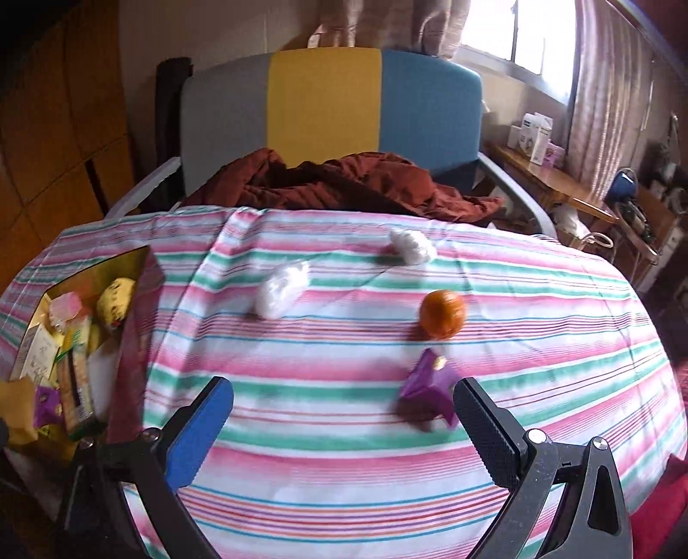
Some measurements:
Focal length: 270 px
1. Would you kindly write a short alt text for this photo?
Two gripper fingers reach over a cloth-covered table with a few small objects and an open box, with a chair behind it.
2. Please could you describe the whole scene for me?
A table with a striped cloth holds an orange round fruit, a purple object and two crumpled white items, with an open box of assorted things on the left. Behind it is a chair with grey, yellow and blue panels and a reddish-brown cloth draped on it. A bright window and a cluttered wooden side table are in the background on the right.
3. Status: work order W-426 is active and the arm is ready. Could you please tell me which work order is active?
W-426
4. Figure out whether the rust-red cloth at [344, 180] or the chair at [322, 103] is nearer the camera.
The rust-red cloth sits closer.
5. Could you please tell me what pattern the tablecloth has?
Multicoloured stripes
